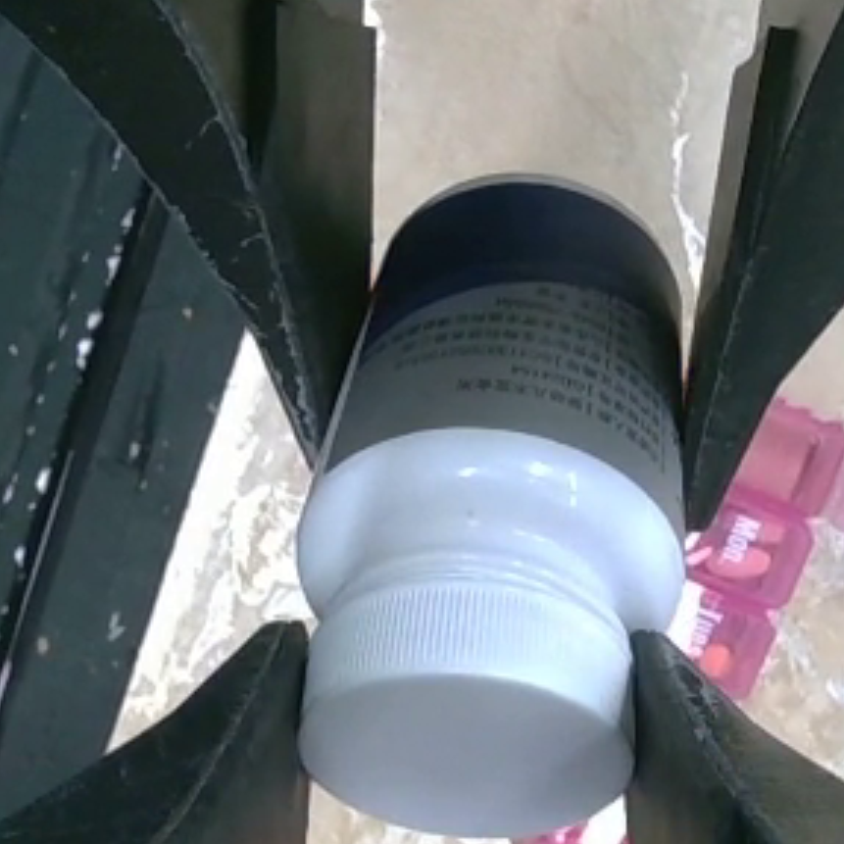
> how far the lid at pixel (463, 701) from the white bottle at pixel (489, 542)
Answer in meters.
I'd say 0.018 m.
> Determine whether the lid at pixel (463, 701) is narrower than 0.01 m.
no
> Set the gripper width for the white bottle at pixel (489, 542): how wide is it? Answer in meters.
0.047 m wide.
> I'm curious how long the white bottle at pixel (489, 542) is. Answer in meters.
Best guess, 0.092 m.
